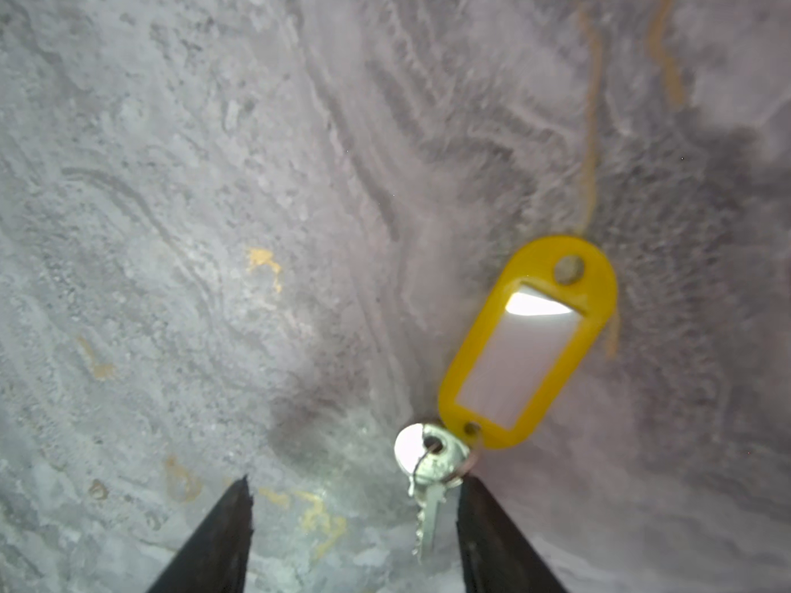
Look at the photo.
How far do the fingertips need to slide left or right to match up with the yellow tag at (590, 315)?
4.9 cm to the right

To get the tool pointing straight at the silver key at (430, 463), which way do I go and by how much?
2.0 cm to the right, 0.6 cm up

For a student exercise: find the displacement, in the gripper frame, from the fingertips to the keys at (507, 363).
3.5 cm to the right, 3.5 cm up, 0.5 cm forward

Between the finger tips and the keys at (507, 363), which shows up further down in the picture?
the finger tips

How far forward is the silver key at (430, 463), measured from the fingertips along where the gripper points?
~0.5 cm

